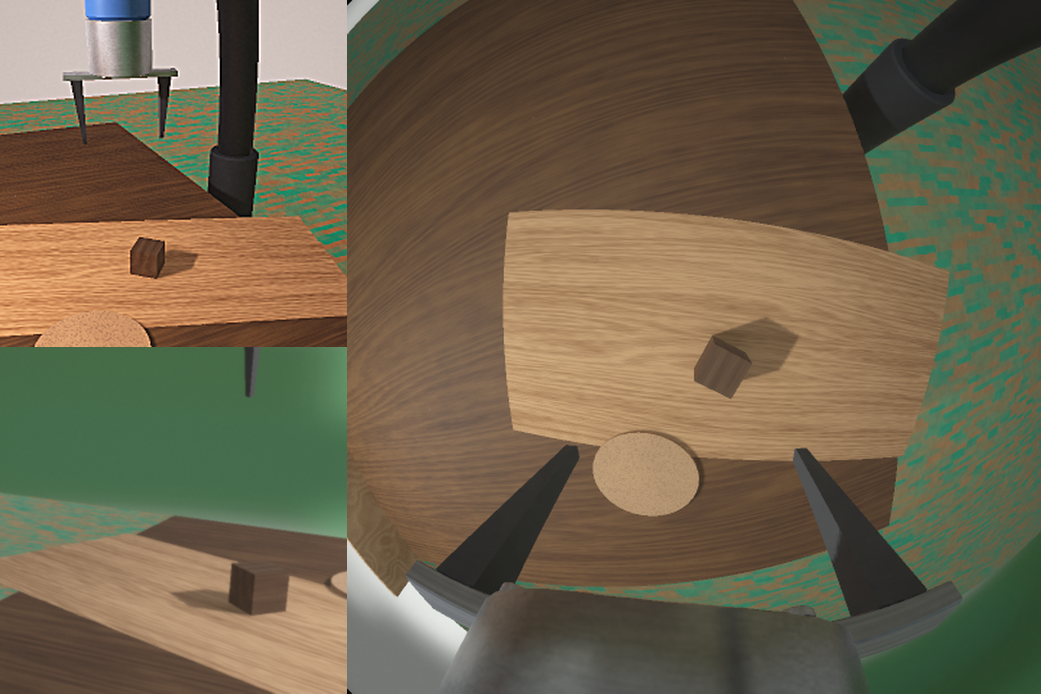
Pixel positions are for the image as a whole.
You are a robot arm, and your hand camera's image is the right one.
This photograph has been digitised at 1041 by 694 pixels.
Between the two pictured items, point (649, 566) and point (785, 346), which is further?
point (649, 566)

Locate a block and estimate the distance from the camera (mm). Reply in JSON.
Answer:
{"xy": [721, 366], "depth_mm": 217}

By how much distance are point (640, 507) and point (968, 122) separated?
2.173 m

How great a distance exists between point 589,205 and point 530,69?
0.585ft

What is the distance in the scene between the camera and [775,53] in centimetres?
18.0

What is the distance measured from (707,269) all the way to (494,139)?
242 mm

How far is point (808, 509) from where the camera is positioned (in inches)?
11.36

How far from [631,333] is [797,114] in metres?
0.235

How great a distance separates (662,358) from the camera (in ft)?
0.811

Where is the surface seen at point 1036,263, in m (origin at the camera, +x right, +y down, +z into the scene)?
(2.218, -0.544, 1.034)

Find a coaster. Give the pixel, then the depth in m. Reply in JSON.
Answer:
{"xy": [646, 473], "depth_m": 0.270}

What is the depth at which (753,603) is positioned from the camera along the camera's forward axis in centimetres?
161.9

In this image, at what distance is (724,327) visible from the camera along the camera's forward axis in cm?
24.1

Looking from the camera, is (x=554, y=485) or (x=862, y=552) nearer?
(x=862, y=552)

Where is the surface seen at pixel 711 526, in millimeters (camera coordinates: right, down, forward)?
(17, 193, 292)

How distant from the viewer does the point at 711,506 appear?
285 millimetres

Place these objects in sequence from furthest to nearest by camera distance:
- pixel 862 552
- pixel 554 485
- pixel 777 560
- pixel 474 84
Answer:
1. pixel 777 560
2. pixel 474 84
3. pixel 554 485
4. pixel 862 552

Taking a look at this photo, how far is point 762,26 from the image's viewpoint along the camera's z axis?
0.171 meters

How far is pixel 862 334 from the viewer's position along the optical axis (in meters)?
0.242
